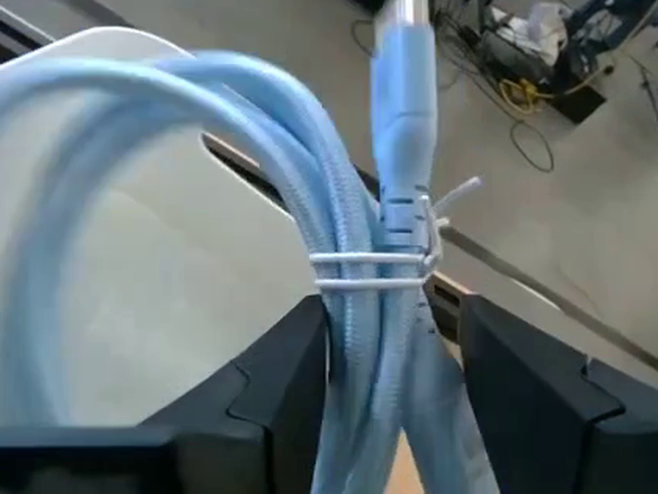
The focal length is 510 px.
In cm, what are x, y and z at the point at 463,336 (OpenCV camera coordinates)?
(2.7, 1.8, 10.2)

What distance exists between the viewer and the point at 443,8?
275.4 cm

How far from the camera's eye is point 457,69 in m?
2.614

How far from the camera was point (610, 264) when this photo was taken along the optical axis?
2290mm

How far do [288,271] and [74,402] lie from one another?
3.34 inches

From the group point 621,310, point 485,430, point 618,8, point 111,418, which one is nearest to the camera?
point 485,430

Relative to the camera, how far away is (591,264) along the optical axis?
7.272 feet

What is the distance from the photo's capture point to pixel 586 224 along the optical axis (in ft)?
7.857

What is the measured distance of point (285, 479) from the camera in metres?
0.067

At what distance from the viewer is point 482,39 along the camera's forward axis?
2804mm

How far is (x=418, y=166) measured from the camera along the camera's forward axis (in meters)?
0.100

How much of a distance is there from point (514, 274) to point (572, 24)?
1.894 m

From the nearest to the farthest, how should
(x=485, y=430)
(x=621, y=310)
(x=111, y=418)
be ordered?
(x=485, y=430), (x=111, y=418), (x=621, y=310)

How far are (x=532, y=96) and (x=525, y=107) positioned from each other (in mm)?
110

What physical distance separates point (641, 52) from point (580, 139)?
204.4 cm

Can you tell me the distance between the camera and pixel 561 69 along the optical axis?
2862 millimetres

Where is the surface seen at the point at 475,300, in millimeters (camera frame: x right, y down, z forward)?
(30, 11, 101)

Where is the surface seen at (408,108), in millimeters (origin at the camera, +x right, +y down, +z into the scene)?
(16, -28, 100)

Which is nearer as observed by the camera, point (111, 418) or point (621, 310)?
point (111, 418)

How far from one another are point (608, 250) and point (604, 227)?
0.156 metres

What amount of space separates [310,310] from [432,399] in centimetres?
2.9

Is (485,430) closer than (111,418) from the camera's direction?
Yes

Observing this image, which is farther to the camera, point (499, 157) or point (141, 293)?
point (499, 157)
